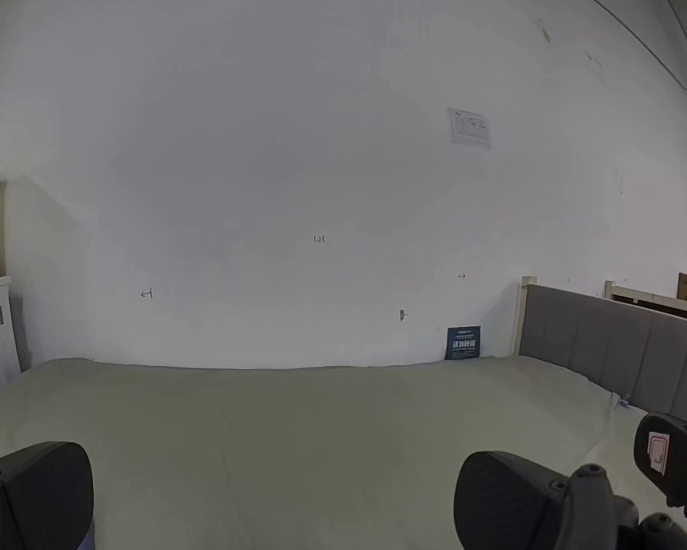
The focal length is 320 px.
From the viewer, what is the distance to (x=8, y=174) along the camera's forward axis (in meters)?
0.832

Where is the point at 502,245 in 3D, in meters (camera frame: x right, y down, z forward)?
(0.734, -0.141, 1.395)

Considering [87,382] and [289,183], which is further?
[289,183]

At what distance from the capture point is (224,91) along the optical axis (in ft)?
3.461

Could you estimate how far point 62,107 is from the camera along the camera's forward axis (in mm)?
878

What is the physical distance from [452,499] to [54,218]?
1.563 meters

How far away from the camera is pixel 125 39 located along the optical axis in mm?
913

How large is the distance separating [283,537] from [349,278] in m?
0.938

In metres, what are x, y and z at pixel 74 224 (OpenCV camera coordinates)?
(-1.027, -0.221, 0.949)

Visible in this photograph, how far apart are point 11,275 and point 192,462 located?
122.5cm

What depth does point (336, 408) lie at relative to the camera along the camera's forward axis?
0.845 m

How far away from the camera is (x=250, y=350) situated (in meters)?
1.156

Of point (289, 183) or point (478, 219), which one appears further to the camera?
point (478, 219)

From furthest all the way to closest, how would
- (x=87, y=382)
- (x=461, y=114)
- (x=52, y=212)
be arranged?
(x=461, y=114)
(x=52, y=212)
(x=87, y=382)

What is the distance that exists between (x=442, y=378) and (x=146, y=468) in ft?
3.151

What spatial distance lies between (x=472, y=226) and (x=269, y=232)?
0.852m

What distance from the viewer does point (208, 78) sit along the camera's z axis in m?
1.032

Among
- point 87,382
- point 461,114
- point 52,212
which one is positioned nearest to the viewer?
point 87,382

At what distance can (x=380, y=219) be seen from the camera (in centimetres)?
124.2

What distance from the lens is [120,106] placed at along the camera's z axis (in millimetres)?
953

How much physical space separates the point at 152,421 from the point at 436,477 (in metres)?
0.674

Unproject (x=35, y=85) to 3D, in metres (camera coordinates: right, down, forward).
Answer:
(-1.288, -0.910, 0.817)
